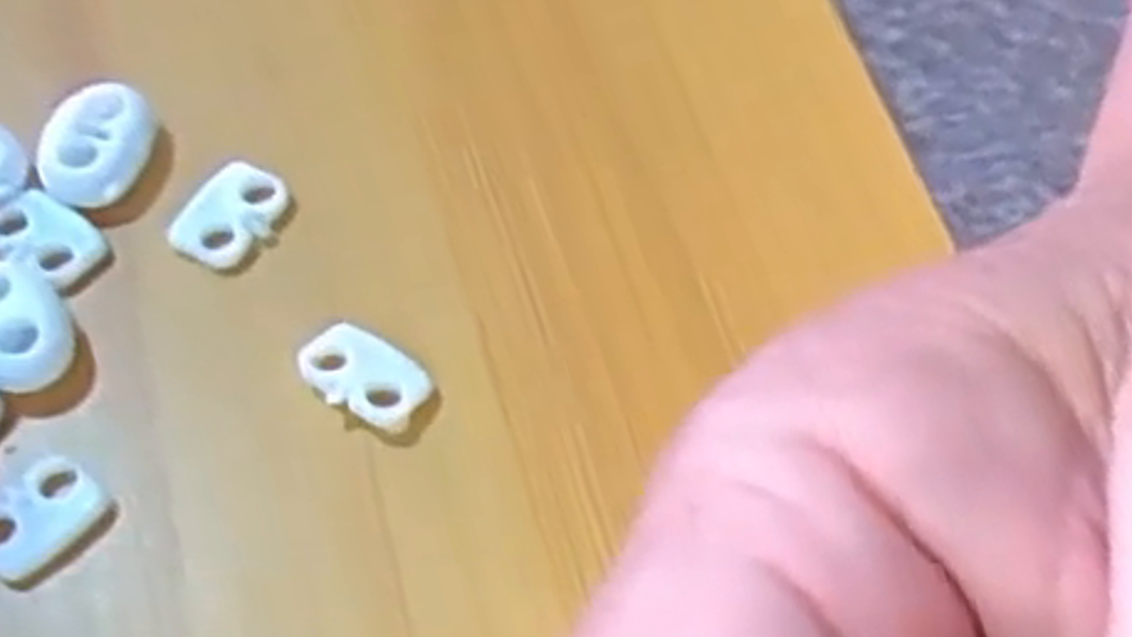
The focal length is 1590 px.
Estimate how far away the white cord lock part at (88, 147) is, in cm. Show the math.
Endpoints: (97, 82), (97, 211)
Real size: about 2.0 cm
Apparent size = 211 - 82 = 129 px
Distance from the camera = focal length * real size / apparent size = 1590 * 2.0 / 129 = 24.7 cm
